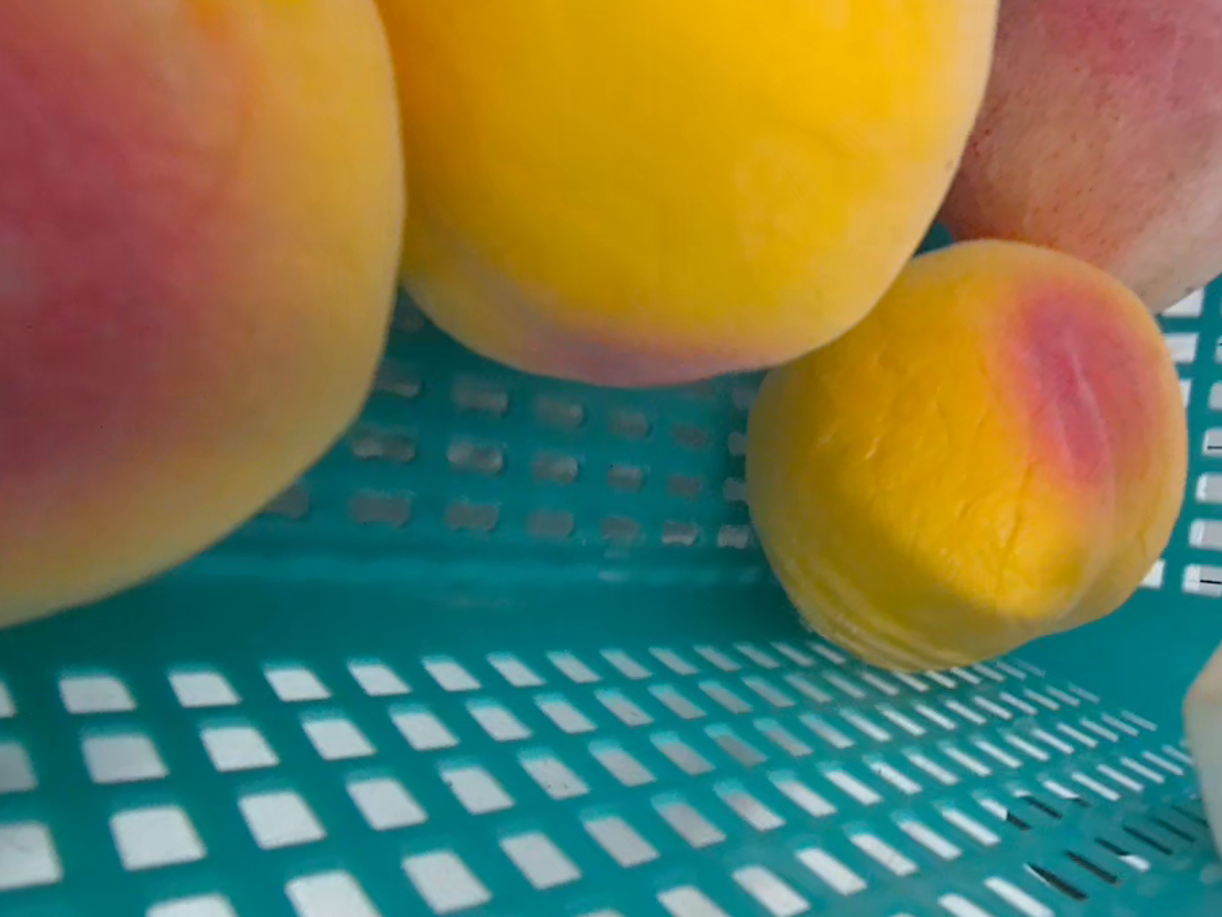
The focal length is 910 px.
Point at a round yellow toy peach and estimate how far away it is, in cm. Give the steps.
Pixel: (970, 449)
Edges: (759, 534), (1173, 373)
Span in pixels = √((1173 − 759)² + (534 − 373)²) = 444 px
True span ≈ 7.1 cm
Distance = focal length × true span / span in pixels = 910 × 7.1 / 444 = 14.6 cm
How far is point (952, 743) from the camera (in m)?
0.156
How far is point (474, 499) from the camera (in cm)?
14.5
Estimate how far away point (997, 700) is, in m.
0.185
